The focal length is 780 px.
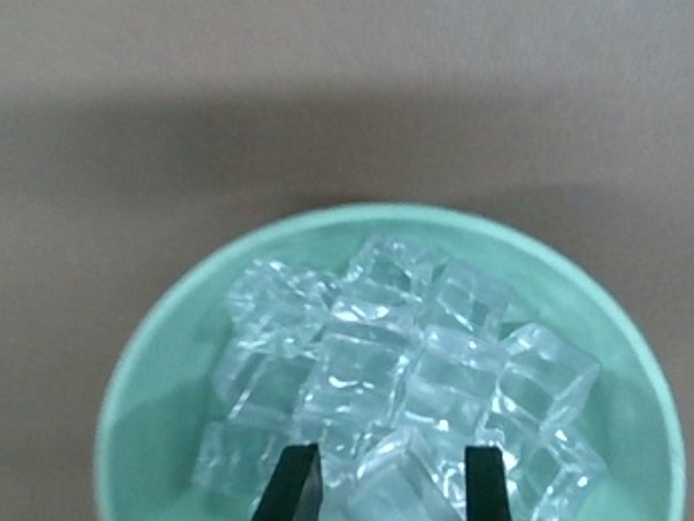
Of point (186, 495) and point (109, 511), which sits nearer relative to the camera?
point (109, 511)

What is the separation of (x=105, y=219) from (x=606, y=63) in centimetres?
14.8

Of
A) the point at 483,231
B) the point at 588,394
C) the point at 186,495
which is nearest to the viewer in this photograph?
the point at 483,231

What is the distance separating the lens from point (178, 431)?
0.21 meters

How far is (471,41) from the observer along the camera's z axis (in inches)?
8.17

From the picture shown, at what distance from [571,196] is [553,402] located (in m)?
0.06

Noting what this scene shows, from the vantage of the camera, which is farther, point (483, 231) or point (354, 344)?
point (354, 344)

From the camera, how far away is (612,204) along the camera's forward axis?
21.3cm

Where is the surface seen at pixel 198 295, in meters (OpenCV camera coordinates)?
(-0.034, 0.008, 0.187)

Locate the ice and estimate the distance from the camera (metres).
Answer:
(398, 406), 0.208 metres

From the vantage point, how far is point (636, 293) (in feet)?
0.72

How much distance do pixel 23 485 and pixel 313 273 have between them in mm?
123

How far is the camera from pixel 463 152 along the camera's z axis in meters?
0.21

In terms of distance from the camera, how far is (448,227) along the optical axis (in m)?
0.18

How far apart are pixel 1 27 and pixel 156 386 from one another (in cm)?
11.0

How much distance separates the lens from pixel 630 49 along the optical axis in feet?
0.66

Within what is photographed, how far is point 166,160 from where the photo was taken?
0.742 ft

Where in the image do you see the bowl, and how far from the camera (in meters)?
(156, 384), 0.196 meters

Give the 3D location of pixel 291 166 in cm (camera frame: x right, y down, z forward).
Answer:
(-1.5, -2.7, 22.2)
